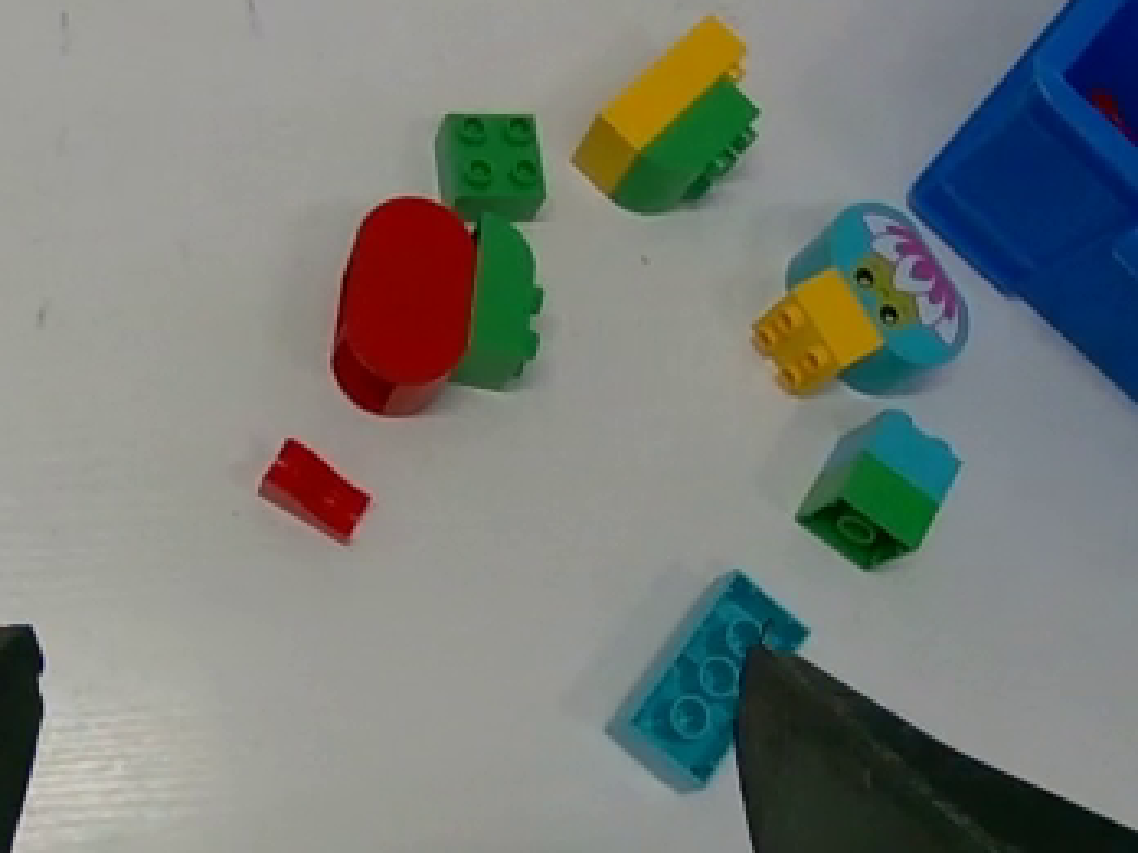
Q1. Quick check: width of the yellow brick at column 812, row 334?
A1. 34 millimetres.

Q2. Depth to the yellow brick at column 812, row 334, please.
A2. 430 millimetres.

